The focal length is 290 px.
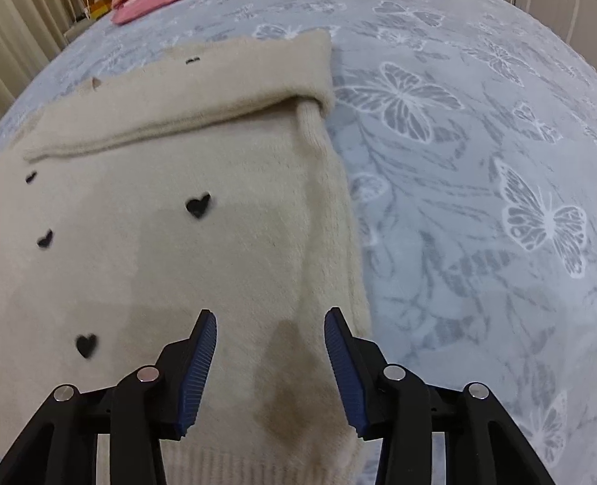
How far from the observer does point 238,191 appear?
19.4cm

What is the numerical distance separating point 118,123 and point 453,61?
0.419 meters

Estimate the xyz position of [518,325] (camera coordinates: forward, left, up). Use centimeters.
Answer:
(14.3, -14.1, -5.1)

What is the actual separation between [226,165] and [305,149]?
0.059 meters

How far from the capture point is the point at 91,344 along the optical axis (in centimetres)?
14.9

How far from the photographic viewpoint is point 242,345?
0.475 ft

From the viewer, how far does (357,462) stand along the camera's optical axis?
11.0cm

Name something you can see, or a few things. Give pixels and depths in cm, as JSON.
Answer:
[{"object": "butterfly-print bed", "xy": [482, 139], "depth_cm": 21.9}, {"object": "cream knit cardigan", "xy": [154, 258], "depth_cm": 17.6}]

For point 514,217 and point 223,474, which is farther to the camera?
point 514,217

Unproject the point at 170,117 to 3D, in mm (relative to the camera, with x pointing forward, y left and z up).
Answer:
(253, 124, 125)

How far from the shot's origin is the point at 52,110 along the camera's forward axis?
0.338 metres

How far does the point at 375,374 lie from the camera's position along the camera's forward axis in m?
0.080

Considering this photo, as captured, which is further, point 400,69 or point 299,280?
point 400,69

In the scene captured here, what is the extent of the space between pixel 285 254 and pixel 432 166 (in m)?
0.134

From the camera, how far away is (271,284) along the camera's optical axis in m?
0.160

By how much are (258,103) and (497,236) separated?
21.5 centimetres

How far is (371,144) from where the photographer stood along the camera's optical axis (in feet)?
0.721

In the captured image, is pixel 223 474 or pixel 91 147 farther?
pixel 91 147
